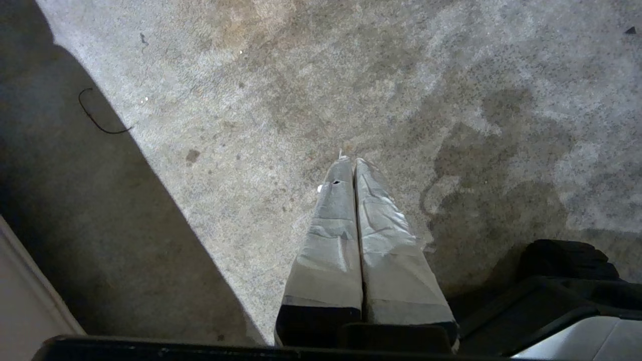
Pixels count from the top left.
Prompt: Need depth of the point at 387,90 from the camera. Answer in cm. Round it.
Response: ~49 cm

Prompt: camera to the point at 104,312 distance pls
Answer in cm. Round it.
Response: ~58 cm

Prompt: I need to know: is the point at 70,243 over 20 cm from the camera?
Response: yes

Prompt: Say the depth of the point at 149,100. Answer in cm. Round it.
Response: ~51 cm

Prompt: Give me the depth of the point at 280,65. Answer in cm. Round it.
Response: ~50 cm

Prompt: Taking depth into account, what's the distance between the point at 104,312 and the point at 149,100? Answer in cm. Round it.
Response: ~39 cm

